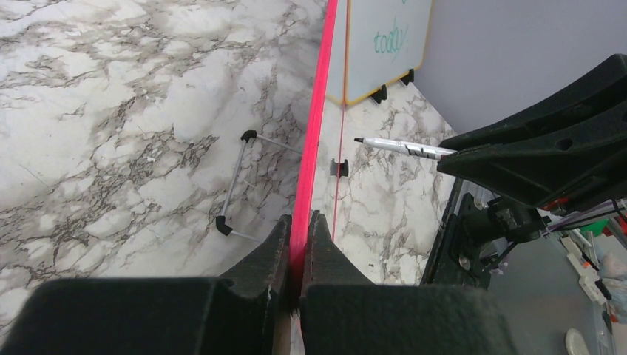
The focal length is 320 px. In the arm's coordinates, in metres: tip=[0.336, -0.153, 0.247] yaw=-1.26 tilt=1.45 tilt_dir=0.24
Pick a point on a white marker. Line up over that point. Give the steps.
White marker: at (423, 151)
Spot straight below the gripper: (189, 305)
Gap right in the picture: about 0.111 m
Gap up in the picture: about 0.089 m
Picture right, in the arm's axes = (cos(yaw), sin(yaw)) = (cos(-1.26), sin(-1.26)) = (0.306, -0.952)
Picture up, in the arm's axes = (-sin(yaw), cos(yaw)) = (0.952, 0.306)
Move = gap right * picture right + gap up * picture up = 0.111 * (0.306, -0.952) + 0.089 * (0.952, 0.306) = (0.119, -0.078) m
Target = tip + move = (0.336, -0.153) + (0.119, -0.078) = (0.455, -0.231) m
Distance to move = sqrt(0.119^2 + (-0.078)^2) = 0.142 m
Already lined up (within 0.02 m)? 0.142 >= 0.02, so no
